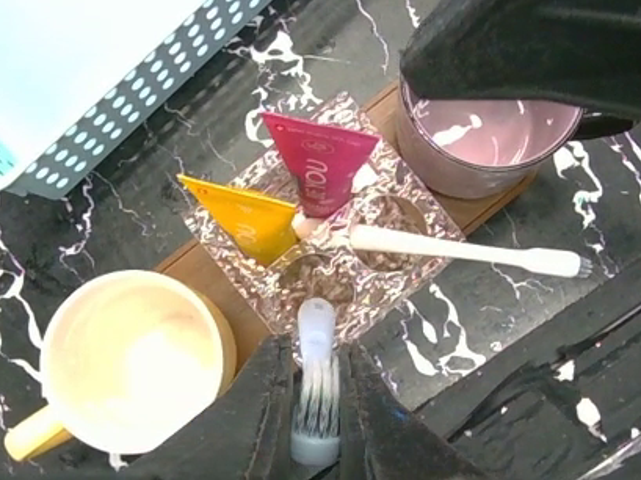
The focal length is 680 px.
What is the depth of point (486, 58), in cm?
12.3
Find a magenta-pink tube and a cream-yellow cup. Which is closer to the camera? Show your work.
Magenta-pink tube: at (322, 151), depth: about 28.0 cm
Cream-yellow cup: at (137, 363), depth: about 31.0 cm
Comparison: 28.0 < 31.0
Closer to the camera: magenta-pink tube
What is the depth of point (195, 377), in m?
0.30
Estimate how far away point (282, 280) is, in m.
0.32
